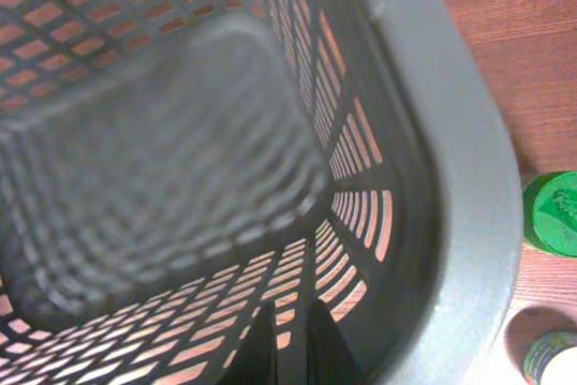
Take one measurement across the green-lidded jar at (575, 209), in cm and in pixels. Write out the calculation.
True span ≈ 6.5 cm
Endpoints: (575, 171), (575, 257)
Span in pixels = 257 − 171 = 86 px
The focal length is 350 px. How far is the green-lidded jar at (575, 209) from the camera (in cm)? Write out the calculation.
Distance = focal length × true span ÷ span in pixels = 350 × 6.5 ÷ 86 = 26.5 cm
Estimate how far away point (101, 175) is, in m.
0.360
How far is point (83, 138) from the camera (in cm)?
35.9
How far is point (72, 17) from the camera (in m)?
0.270
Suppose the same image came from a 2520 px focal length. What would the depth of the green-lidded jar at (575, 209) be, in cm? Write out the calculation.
Distance = focal length × true span ÷ span in pixels = 2520 × 6.5 ÷ 86 = 190.5 cm
